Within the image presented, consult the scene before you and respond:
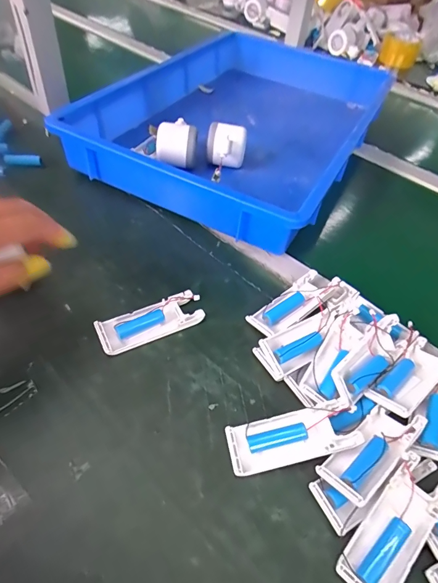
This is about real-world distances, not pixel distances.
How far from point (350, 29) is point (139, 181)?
806 mm

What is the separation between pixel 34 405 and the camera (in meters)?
0.327

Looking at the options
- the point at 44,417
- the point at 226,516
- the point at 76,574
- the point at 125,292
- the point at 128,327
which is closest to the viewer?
the point at 76,574

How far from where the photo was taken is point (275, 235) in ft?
1.435

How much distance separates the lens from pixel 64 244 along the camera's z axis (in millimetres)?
319

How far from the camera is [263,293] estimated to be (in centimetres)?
42.7

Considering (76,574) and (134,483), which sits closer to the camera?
(76,574)

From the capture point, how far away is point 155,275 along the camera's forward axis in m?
0.441

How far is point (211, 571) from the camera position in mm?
263

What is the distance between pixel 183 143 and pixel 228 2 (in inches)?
36.10

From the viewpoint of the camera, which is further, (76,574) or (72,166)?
(72,166)

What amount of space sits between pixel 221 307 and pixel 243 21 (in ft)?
3.405

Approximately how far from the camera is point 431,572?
0.873 ft

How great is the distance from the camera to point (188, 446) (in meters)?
0.318

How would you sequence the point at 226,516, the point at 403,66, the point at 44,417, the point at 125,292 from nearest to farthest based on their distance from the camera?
1. the point at 226,516
2. the point at 44,417
3. the point at 125,292
4. the point at 403,66

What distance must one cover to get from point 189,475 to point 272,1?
1.263 meters

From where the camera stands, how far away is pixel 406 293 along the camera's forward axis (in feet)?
2.701

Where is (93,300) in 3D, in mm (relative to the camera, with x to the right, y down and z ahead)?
(-135, 10, 406)

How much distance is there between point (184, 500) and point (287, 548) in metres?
0.083

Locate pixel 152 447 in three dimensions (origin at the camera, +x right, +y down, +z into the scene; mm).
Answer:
(-56, 130, 315)

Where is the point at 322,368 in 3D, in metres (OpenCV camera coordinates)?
(0.097, 0.072, 0.352)

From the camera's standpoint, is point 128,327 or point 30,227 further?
point 128,327

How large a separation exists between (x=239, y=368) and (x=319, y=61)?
0.676 meters
